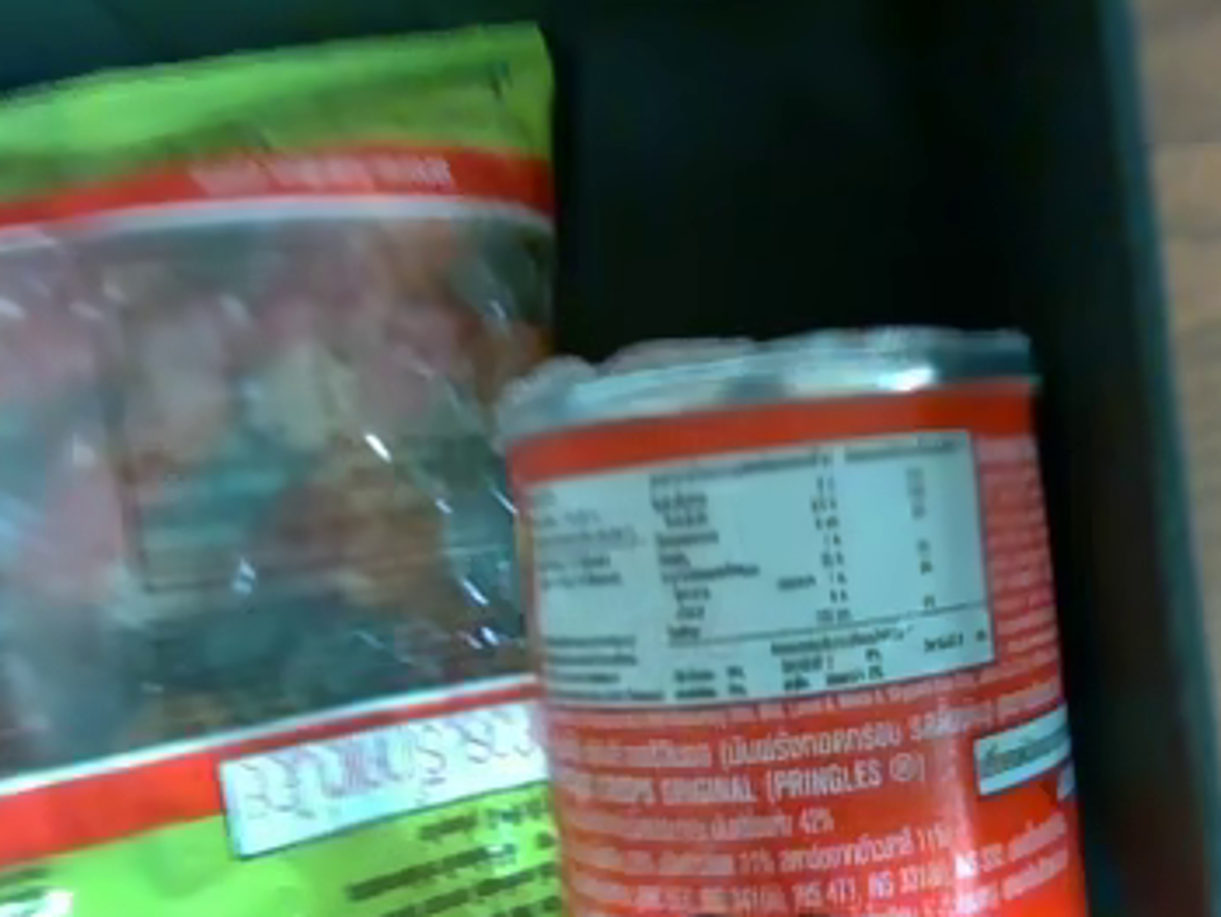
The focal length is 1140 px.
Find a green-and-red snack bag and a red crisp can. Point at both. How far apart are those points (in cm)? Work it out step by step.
Green-and-red snack bag: pixel (116, 608), depth ≈ 13.6 cm
Red crisp can: pixel (797, 747), depth ≈ 11.4 cm
Offset across the image ≈ 8.2 cm
Depth offset = 13.6 - 11.4 = 2.2 cm
Total distance = √(offset across the image² + depth offset²) = √(8.2² + 2.2²) = 8.5 cm
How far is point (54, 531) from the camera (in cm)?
13.5
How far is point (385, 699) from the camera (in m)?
0.14
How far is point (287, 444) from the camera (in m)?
0.14
